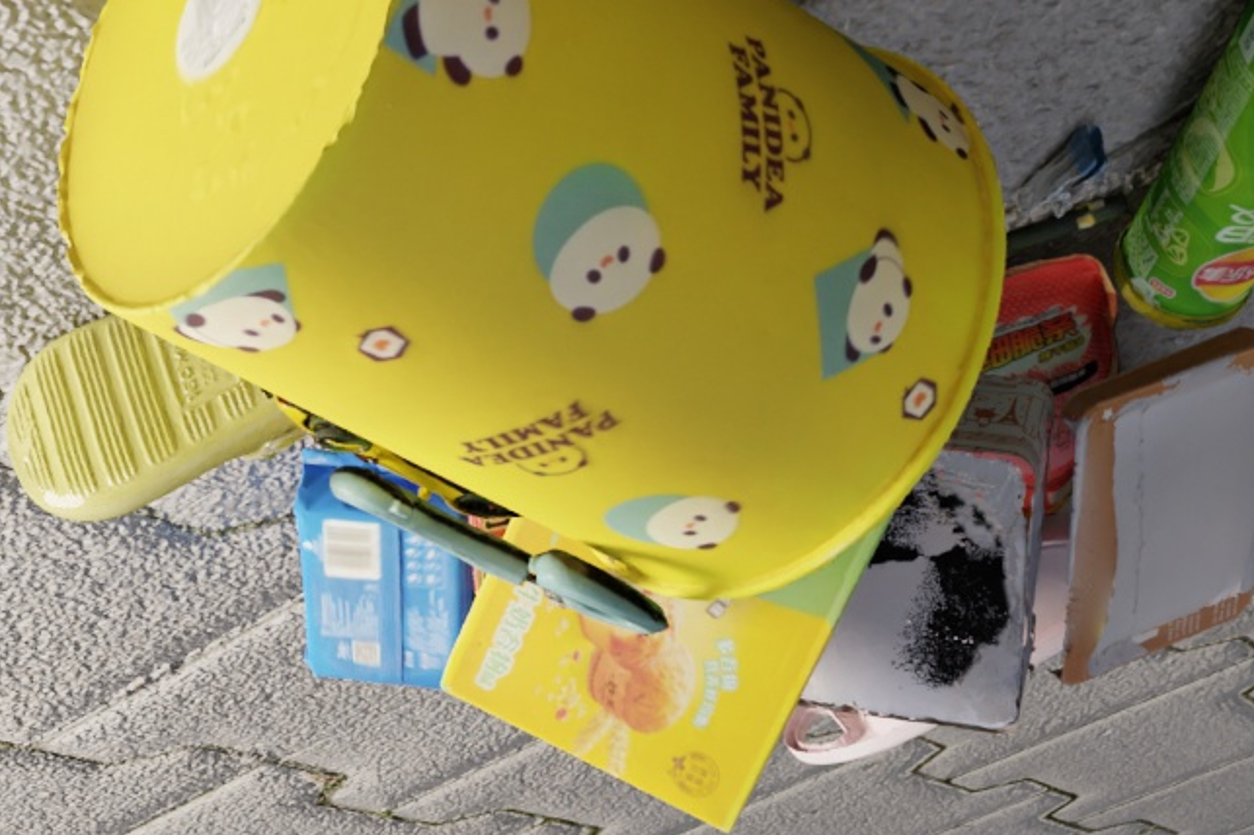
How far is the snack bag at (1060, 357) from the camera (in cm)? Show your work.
Endpoints: (1097, 260), (1038, 505)
Real size ≈ 14.0 cm
Size in the image = √((1097 − 1038)² + (505 − 260)²) = 252 px
Focal length ≈ 1790 px
Distance from the camera = focal length × real size / size in the image = 1790 × 14.0 / 252 = 99.4 cm
